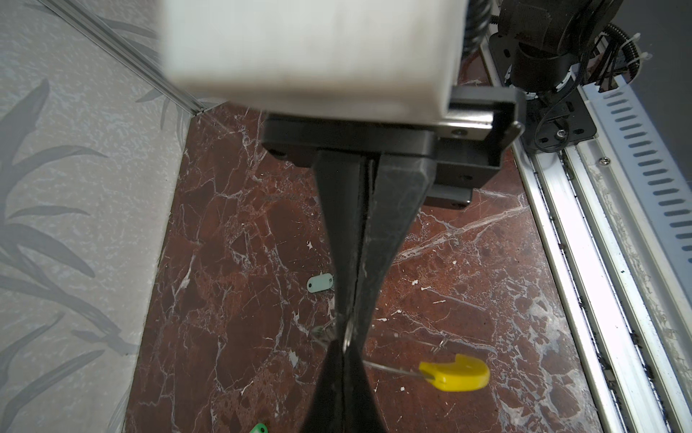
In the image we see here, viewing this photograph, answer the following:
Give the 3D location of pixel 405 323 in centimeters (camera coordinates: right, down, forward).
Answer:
(7.8, 12.9, 31.2)

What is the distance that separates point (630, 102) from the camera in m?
0.286

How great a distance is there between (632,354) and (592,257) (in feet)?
0.284

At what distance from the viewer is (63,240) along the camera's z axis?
0.449m

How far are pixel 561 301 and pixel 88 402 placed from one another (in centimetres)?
76.0

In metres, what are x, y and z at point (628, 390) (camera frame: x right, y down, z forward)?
(0.260, 0.150, 0.222)

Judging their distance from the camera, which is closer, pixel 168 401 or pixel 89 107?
pixel 168 401

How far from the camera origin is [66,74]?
1.617 ft

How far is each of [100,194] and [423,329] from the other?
2.196 ft

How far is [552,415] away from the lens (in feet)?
0.774

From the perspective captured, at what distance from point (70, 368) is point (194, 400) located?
0.787 feet

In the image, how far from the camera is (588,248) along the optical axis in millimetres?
264

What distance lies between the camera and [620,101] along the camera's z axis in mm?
290

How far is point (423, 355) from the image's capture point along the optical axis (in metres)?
0.294

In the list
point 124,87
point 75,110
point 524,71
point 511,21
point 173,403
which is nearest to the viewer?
point 511,21

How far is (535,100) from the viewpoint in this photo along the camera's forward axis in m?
0.317

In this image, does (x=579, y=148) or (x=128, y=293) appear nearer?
(x=579, y=148)
